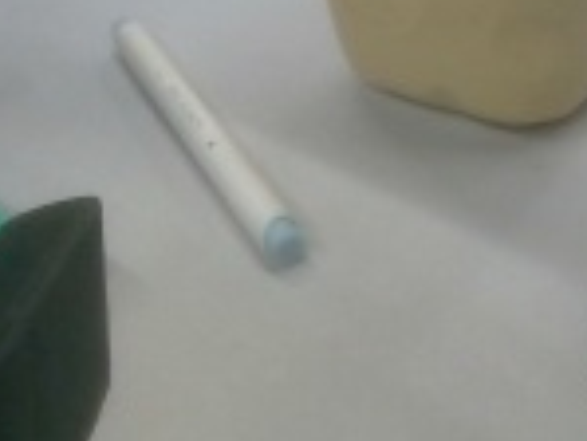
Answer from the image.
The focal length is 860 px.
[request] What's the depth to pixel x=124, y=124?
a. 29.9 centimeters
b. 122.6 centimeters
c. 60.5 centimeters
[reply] a
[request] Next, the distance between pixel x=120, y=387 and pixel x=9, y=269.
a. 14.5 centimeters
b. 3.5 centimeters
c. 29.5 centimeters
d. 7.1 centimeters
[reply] a
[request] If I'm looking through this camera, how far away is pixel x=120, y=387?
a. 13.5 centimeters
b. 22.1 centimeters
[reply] b
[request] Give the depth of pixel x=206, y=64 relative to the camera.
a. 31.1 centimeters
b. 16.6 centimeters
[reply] a
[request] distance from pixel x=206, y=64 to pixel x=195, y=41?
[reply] 1.8 centimeters.
